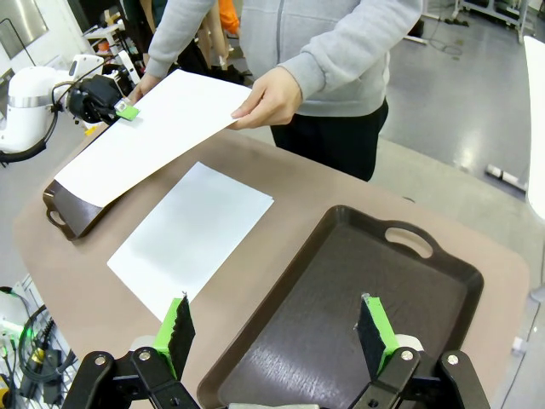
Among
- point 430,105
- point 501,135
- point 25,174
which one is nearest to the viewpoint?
point 501,135

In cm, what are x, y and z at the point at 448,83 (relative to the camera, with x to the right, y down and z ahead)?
(141.9, -105.8, 205.5)

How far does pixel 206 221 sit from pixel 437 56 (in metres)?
2.81

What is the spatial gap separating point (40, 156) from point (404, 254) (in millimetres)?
3435

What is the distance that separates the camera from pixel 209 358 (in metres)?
0.43

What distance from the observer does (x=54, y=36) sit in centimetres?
271.4

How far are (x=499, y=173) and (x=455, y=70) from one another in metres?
1.23

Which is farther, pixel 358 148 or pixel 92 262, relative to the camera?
pixel 358 148

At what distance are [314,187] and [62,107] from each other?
1.703 ft

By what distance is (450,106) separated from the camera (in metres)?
1.90

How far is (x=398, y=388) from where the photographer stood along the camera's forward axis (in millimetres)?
74

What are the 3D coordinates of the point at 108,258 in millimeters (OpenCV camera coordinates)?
(-341, 94, 565)

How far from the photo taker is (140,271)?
53.5cm

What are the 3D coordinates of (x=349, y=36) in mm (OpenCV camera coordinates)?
(121, -283, 425)

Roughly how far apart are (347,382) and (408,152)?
64.63 inches

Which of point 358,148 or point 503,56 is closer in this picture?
point 358,148

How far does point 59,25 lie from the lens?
268.3 cm

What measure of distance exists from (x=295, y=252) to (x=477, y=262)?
0.31m

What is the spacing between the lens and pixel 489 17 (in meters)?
2.91

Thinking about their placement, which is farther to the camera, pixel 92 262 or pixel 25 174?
pixel 25 174

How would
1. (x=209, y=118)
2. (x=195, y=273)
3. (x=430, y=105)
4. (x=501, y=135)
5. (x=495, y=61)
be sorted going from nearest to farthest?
(x=209, y=118)
(x=195, y=273)
(x=501, y=135)
(x=430, y=105)
(x=495, y=61)

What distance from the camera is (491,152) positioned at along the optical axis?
161.9 centimetres

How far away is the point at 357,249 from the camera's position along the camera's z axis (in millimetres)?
483
